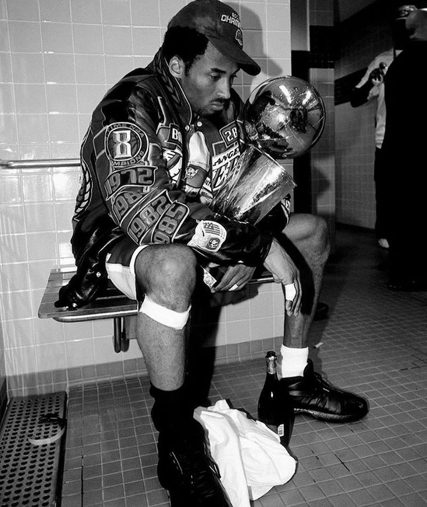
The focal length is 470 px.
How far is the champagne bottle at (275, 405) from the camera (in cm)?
155.3
